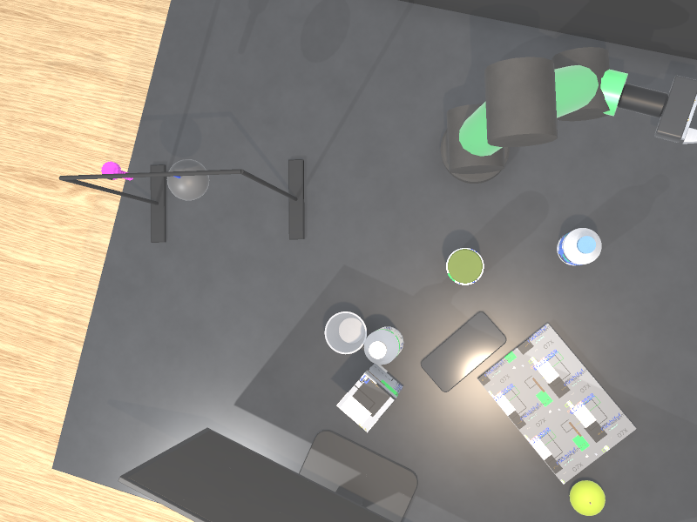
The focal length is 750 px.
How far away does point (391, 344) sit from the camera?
132.8cm

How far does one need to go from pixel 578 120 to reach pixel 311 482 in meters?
0.832

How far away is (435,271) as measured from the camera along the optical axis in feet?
4.792

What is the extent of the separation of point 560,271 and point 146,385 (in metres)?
0.859

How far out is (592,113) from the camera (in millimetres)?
1334

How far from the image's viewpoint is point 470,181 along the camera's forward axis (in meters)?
1.425

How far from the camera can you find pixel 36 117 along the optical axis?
2.561 m

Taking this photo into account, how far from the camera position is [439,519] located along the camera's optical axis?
1.445m

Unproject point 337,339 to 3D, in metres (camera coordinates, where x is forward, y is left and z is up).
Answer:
(1.458, 0.021, -0.153)

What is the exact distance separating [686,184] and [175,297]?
1.018 m

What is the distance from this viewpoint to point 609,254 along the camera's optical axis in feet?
4.632

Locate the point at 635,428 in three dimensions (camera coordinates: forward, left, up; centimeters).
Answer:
(138.2, -52.9, -30.9)

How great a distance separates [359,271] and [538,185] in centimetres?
38.3

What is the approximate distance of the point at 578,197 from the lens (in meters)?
1.424

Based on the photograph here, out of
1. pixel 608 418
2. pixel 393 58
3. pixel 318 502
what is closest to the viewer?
pixel 318 502

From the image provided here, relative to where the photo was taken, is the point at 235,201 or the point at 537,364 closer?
the point at 537,364

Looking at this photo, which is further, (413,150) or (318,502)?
(413,150)

